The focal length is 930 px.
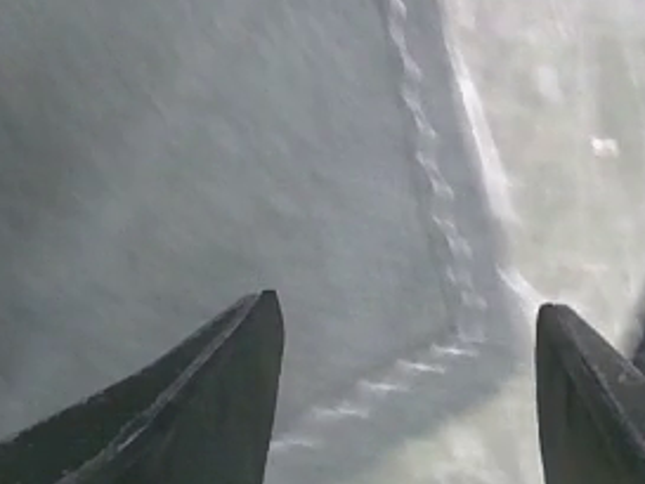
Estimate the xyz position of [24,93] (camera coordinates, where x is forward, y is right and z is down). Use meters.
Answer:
(0.244, -0.075, -0.038)

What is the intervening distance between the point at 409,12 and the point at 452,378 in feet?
0.448

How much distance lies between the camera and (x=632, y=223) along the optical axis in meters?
0.427

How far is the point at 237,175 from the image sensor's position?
0.284 metres

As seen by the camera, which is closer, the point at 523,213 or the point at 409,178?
the point at 409,178

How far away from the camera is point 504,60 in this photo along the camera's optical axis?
0.371 m

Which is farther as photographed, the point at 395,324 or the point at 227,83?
the point at 395,324

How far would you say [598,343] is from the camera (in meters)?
0.116

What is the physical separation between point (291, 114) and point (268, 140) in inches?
0.51

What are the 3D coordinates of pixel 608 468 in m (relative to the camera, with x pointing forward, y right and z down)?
(0.081, 0.026, 0.020)

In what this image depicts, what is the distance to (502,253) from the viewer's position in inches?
14.39

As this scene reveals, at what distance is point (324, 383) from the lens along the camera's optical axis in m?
0.305

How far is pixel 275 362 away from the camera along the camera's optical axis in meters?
0.151

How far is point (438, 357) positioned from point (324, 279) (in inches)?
2.46

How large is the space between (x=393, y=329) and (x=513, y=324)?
6.7cm

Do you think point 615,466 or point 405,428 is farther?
point 405,428

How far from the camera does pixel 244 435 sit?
129 millimetres

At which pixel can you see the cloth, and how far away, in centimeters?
(67, 41), 25.1 centimeters
